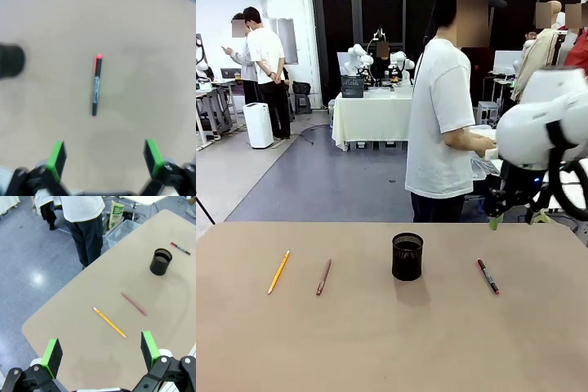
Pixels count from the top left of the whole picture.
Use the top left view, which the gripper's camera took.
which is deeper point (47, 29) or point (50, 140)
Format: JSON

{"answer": "point (50, 140)"}

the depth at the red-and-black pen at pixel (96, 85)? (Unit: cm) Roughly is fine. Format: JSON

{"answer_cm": 32}

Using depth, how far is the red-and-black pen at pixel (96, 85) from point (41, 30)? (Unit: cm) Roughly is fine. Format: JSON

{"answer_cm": 18}

